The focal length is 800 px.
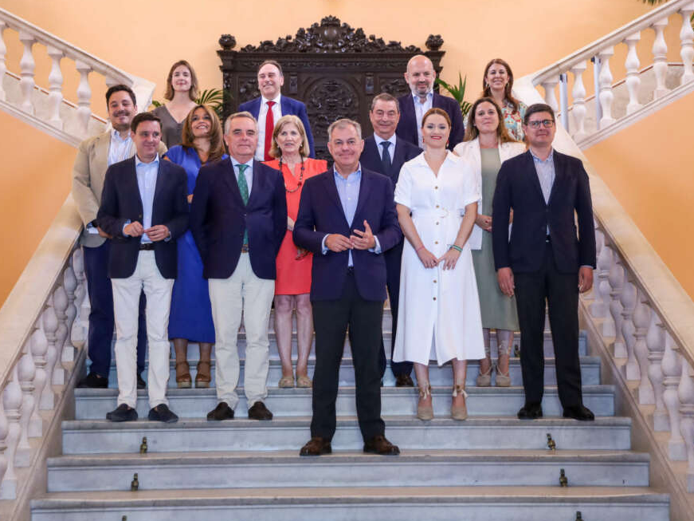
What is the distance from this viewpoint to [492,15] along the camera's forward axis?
8.84 m

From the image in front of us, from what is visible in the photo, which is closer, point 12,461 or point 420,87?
point 12,461

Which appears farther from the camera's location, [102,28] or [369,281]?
[102,28]

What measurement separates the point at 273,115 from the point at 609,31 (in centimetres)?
527

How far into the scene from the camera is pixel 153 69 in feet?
28.4

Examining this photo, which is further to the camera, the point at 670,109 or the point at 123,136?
the point at 670,109

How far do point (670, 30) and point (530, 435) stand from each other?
20.9ft

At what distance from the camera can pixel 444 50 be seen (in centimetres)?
870

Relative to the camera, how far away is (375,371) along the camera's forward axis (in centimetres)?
373

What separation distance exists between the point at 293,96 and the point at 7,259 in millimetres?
3818

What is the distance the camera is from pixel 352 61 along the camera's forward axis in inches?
339

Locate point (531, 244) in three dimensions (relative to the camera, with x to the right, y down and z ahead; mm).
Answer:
(904, -78, 3946)

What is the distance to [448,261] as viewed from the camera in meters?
3.86

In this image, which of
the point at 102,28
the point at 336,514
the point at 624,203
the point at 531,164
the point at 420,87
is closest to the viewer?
the point at 336,514

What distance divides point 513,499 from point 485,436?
469 millimetres

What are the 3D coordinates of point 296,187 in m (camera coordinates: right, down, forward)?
(-0.28, -0.40, 4.40)

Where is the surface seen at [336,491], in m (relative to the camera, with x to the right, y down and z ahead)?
(-0.04, 0.99, 3.46)

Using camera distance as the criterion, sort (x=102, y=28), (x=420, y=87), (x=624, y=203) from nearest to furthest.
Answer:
(x=420, y=87) → (x=624, y=203) → (x=102, y=28)

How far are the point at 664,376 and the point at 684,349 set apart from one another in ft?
0.89

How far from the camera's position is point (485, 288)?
13.9 ft

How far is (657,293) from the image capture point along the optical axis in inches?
147

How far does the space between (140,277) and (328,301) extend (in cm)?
95

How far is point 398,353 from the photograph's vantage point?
3928mm
